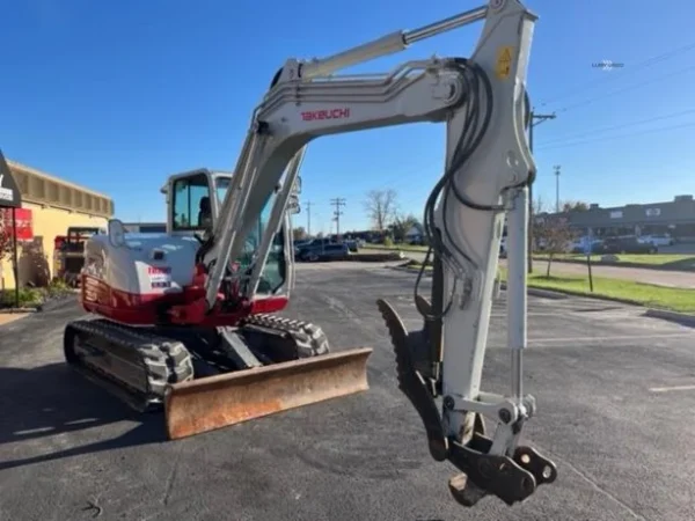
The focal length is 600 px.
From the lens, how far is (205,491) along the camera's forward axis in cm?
462

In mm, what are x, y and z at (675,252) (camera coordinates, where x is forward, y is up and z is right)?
(52938, 661, 28842)

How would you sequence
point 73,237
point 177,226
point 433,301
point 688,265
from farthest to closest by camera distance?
1. point 688,265
2. point 73,237
3. point 177,226
4. point 433,301

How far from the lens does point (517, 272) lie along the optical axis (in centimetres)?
377

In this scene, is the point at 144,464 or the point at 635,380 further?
the point at 635,380

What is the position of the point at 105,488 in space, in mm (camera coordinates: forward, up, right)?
(4680, -1767, -1875)

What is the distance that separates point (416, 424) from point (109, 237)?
4348 millimetres

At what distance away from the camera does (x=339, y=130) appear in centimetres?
530

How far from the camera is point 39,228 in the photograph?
22.2 meters

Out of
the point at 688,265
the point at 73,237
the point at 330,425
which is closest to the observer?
the point at 330,425

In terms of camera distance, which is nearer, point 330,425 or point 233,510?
point 233,510

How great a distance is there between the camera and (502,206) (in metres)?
3.85

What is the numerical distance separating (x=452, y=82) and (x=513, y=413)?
2.23m

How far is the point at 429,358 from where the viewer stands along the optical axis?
13.7ft

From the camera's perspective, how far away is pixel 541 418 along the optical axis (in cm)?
642

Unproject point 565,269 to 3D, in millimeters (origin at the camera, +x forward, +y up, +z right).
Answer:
(34594, -499, 12532)

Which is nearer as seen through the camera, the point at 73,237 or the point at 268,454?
the point at 268,454

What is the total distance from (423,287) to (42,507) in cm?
1686

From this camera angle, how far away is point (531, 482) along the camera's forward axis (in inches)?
134

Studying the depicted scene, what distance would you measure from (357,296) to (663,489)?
15213mm

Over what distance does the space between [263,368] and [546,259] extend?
43.5 m

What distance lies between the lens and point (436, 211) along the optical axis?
4.17 m

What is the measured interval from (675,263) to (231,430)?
36850mm
